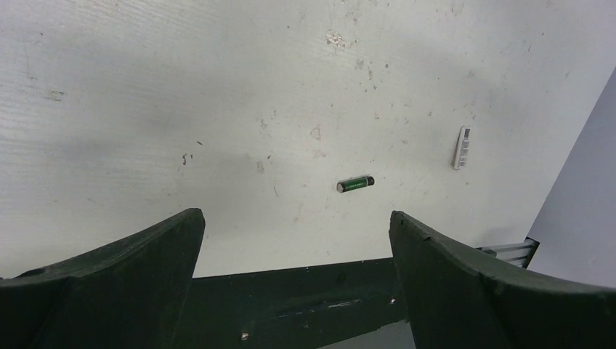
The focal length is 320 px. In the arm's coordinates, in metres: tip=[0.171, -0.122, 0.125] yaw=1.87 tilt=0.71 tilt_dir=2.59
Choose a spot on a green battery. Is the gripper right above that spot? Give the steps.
Green battery: at (356, 183)
Spot straight below the gripper: (217, 144)
Gap right in the image ~ 0.136 m
Gap up in the image ~ -0.065 m
Image right, in the arm's axes = (cos(yaw), sin(yaw)) = (cos(1.87), sin(1.87)) = (-0.295, 0.956)
Image up, in the arm's axes = (-sin(yaw), cos(yaw)) = (-0.956, -0.295)
Move = gap right * image right + gap up * image up = 0.136 * (-0.295, 0.956) + (-0.065) * (-0.956, -0.295) = (0.022, 0.149) m
New position = tip + move = (0.171, -0.122) + (0.022, 0.149) = (0.193, 0.027) m
Length of the move = sqrt(0.022**2 + 0.149**2) = 0.151 m
Lined up (within 0.02 m)? 0.151 >= 0.02, so no
